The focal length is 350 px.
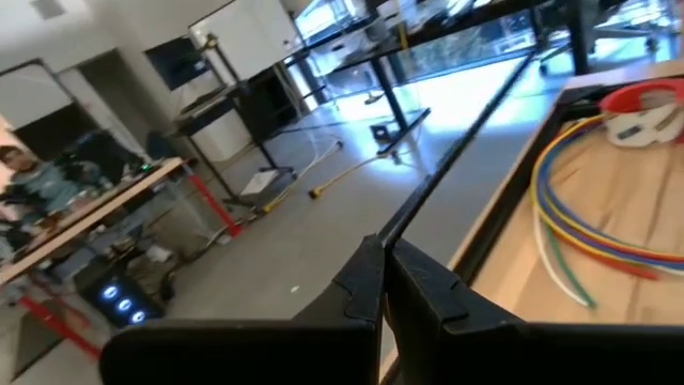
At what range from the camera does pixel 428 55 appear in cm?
362.6

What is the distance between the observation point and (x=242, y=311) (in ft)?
6.461

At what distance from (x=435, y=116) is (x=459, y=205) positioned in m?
1.297

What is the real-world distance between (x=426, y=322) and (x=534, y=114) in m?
2.608

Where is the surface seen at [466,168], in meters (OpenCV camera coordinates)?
(0.762, -0.172, 2.166)

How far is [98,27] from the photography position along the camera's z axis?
3.558 m

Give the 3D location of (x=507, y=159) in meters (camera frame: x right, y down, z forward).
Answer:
(0.961, -0.213, 2.039)

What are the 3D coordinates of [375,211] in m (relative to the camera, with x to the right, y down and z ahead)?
(0.193, 0.097, 2.189)

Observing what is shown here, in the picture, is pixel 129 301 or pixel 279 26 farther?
pixel 279 26

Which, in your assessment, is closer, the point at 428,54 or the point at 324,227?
the point at 324,227

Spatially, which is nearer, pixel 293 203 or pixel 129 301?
pixel 129 301

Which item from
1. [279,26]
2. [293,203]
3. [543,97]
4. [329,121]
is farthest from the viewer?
[329,121]

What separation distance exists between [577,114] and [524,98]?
2287 mm

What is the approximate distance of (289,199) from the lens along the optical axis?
2968 mm

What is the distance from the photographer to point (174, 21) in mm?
3895

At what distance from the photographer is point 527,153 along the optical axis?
1.648 ft

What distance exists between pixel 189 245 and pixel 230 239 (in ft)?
1.564

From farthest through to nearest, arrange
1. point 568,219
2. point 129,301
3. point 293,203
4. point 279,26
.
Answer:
1. point 279,26
2. point 293,203
3. point 129,301
4. point 568,219

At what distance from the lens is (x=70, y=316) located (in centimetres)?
227.1

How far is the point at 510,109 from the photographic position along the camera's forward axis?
249.6 centimetres

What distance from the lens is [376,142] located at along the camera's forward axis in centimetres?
306.4

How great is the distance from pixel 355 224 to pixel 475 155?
35.25 inches

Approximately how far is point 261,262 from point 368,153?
1.288 m
